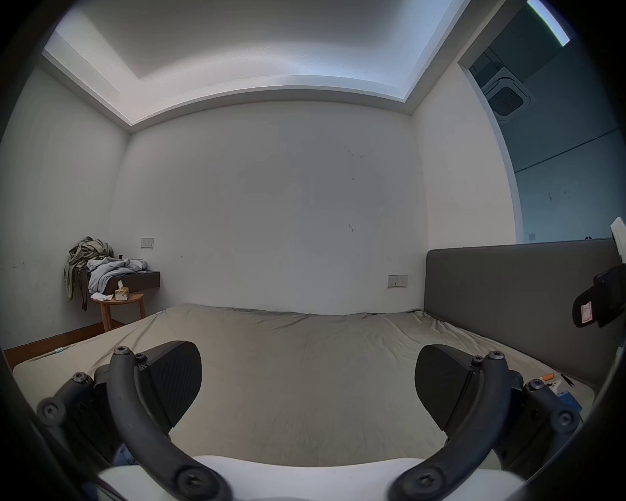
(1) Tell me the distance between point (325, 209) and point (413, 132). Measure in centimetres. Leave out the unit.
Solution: 120
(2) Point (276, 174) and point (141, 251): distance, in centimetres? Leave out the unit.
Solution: 143
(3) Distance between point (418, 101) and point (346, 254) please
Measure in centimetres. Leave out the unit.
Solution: 159
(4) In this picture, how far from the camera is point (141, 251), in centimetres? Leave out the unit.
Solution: 130
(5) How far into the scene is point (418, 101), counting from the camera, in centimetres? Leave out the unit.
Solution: 123
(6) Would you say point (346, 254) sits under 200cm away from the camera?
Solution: Yes
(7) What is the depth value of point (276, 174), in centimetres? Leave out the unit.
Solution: 138
